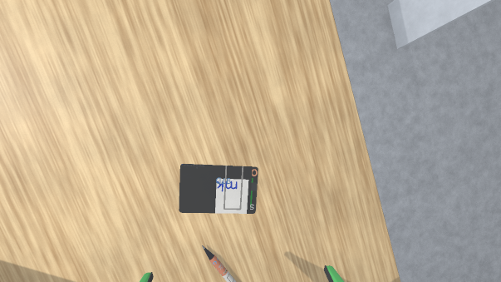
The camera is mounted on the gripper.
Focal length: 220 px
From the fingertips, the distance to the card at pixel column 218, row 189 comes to 11.3 centimetres.
